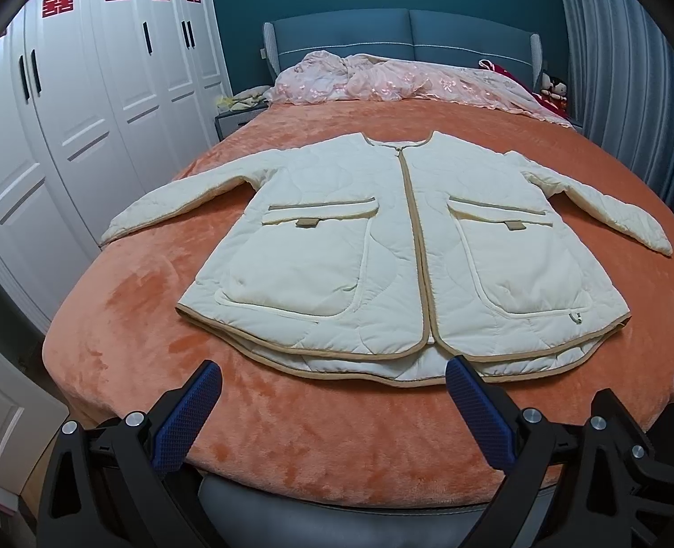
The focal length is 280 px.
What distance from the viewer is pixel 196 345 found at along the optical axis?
23.6cm

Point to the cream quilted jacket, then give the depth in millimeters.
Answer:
(395,261), 272 millimeters

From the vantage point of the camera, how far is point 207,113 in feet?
4.870

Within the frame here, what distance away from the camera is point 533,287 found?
0.214m

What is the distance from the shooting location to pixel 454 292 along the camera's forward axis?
232 mm

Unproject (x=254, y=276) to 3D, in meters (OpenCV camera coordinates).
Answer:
(-0.083, 0.003, 0.269)

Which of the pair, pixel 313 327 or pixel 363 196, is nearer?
pixel 313 327

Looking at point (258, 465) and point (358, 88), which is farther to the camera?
point (358, 88)

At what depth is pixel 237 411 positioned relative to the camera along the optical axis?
18.9cm

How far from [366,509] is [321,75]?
1.572 m

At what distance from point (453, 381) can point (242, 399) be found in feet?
0.552

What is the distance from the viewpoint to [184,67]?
3.732 ft

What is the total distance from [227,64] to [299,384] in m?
2.300

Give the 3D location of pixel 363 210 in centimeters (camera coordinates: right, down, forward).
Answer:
(3.4, -8.2, 34.9)

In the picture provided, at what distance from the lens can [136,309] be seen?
0.274m

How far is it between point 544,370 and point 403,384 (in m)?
0.123

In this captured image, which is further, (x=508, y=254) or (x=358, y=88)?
(x=358, y=88)

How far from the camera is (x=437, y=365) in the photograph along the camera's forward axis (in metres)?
0.191
